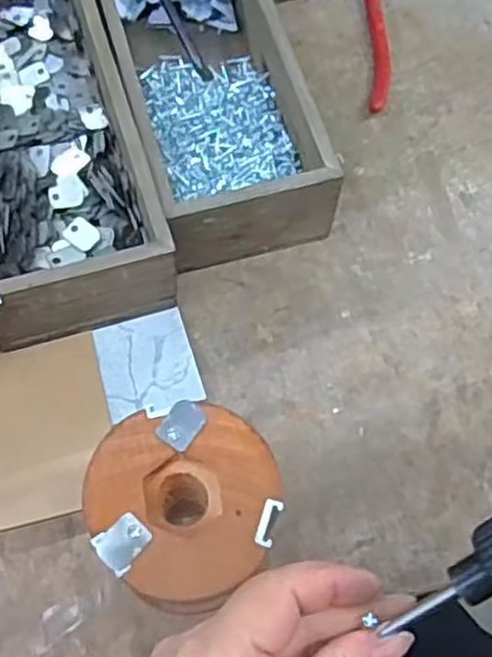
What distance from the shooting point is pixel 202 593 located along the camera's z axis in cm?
27.4

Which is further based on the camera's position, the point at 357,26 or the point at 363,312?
the point at 357,26

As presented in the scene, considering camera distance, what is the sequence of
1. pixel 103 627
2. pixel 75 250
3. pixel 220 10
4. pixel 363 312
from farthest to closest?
pixel 220 10 > pixel 363 312 > pixel 75 250 > pixel 103 627

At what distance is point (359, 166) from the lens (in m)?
0.474

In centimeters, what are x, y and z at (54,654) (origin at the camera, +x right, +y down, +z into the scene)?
(-9.3, 15.9, 34.8)

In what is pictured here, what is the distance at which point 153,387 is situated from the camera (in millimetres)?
395

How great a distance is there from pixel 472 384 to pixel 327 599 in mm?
214

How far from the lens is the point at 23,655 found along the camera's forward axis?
34.6 cm

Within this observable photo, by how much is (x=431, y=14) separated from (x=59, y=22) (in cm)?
26.0

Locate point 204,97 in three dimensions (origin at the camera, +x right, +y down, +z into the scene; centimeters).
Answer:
(-2.7, -14.6, 46.8)

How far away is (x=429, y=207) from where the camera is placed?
46.4 cm

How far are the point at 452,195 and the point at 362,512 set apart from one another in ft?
0.690

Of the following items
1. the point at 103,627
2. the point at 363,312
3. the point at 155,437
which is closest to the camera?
the point at 155,437

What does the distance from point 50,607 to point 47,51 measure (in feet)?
1.121

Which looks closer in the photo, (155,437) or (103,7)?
(155,437)

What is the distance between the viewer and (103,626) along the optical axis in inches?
13.96

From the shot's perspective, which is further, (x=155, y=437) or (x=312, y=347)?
(x=312, y=347)

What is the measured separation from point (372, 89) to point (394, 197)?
0.086 metres

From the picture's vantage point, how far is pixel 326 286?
44.0 centimetres

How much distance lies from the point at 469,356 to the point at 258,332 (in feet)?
0.396

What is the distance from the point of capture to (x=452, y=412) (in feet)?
1.339

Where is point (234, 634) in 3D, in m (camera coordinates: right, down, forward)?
(-0.003, 0.092, 0.217)

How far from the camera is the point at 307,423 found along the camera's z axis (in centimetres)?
40.4
